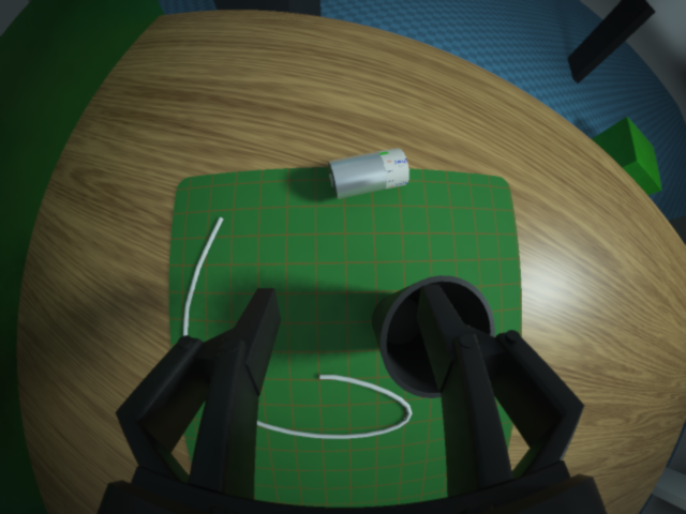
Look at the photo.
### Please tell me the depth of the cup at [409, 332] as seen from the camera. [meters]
approximately 0.218 meters

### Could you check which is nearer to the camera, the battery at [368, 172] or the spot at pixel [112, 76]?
the battery at [368, 172]

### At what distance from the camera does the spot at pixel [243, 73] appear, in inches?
approximately 9.8 inches

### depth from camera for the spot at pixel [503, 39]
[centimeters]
approximately 105.6 centimeters

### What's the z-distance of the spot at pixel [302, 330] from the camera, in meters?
approximately 0.218 meters

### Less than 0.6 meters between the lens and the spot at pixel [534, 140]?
yes

